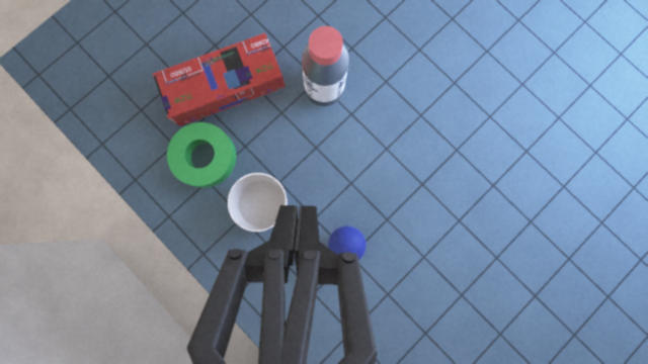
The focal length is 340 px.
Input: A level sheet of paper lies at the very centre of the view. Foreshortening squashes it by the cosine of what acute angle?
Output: 7°.
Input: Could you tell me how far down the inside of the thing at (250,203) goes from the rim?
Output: 2.8 cm.
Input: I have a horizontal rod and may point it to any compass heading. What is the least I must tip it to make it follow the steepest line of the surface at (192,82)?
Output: 0°.
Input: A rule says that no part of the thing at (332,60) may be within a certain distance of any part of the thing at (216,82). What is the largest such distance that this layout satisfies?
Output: 2.2 cm.
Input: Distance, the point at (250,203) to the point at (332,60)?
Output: 17.4 cm.
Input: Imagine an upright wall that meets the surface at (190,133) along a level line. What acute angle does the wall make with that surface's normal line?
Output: 0°.
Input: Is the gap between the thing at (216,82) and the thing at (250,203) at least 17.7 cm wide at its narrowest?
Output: No.
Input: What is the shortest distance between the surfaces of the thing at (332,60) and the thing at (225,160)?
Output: 10.0 cm.
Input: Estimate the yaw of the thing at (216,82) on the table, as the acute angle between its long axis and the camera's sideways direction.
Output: 22°.
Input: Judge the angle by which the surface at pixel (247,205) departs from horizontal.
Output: 0°.
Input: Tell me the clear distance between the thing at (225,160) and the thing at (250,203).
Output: 2.1 cm.
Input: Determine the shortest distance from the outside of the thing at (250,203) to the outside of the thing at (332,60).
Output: 9.9 cm.
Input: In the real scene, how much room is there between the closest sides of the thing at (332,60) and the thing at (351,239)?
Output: 13.9 cm.
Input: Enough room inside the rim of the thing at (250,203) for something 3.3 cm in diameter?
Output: Yes.
